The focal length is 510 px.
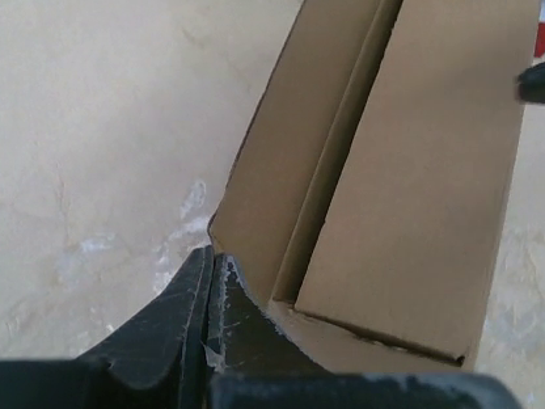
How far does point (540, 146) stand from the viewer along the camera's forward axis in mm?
443

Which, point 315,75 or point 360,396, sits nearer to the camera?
point 360,396

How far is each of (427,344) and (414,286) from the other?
0.064 feet

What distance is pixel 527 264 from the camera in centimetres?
39.9

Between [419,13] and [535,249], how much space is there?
0.805ft

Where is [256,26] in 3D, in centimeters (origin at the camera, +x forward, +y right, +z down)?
(43.8, -1.5, -15.5)

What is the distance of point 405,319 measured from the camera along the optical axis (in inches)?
6.91

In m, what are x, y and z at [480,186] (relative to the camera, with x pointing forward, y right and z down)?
(0.190, 0.076, -0.007)

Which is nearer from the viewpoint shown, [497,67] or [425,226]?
[425,226]

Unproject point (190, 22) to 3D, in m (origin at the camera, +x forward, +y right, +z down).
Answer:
(0.427, -0.070, -0.156)

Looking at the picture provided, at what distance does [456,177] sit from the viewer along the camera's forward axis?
194 millimetres

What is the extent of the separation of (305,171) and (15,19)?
13.01 inches

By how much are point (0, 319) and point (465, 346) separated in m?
0.279

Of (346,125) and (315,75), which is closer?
(315,75)

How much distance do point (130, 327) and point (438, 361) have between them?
0.116 metres

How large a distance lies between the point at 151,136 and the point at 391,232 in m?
0.242

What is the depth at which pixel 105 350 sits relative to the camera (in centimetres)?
7.8

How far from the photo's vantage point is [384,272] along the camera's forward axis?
18.5 centimetres

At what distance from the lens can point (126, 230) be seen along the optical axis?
1.156 ft

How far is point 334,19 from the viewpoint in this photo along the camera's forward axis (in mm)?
212

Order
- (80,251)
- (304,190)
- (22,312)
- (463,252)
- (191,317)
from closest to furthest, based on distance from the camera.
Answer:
(191,317), (463,252), (304,190), (22,312), (80,251)

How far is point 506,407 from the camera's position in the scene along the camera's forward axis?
0.034 metres

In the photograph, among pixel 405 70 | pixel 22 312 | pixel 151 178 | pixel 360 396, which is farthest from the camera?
pixel 151 178
